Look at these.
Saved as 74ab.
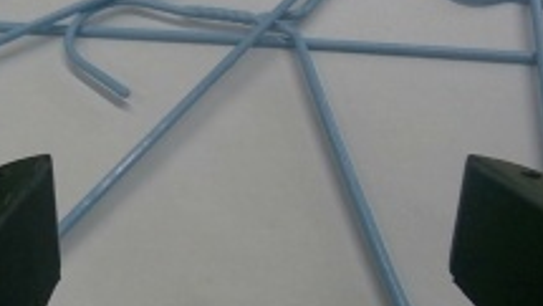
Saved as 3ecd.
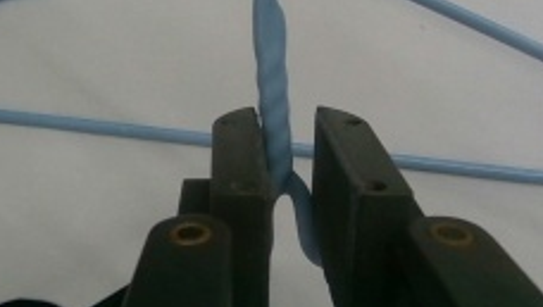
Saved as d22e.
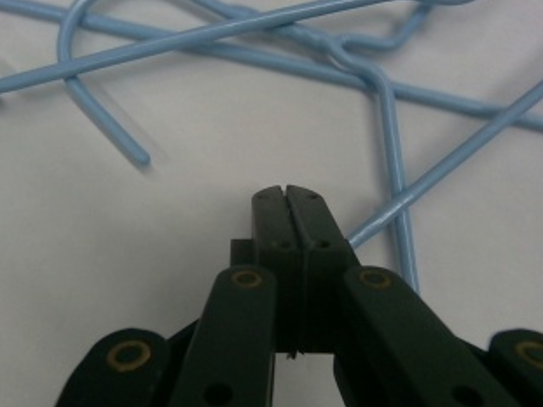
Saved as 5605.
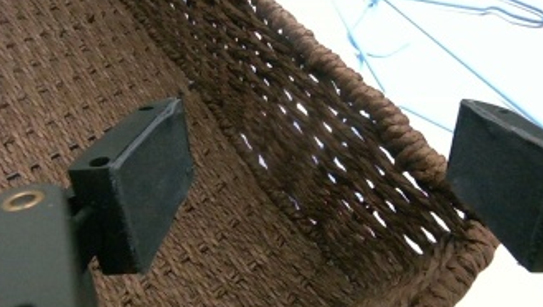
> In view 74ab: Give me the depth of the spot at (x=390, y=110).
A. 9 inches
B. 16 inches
A.
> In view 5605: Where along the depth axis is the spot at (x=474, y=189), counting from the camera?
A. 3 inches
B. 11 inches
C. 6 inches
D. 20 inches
A.
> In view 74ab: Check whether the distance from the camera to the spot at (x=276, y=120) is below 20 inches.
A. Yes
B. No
A.
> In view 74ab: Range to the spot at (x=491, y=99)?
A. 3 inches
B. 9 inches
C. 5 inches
B.
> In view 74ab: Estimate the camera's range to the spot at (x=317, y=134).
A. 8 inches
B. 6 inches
A.
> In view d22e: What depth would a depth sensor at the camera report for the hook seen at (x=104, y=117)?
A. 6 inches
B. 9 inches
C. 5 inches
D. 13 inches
C.
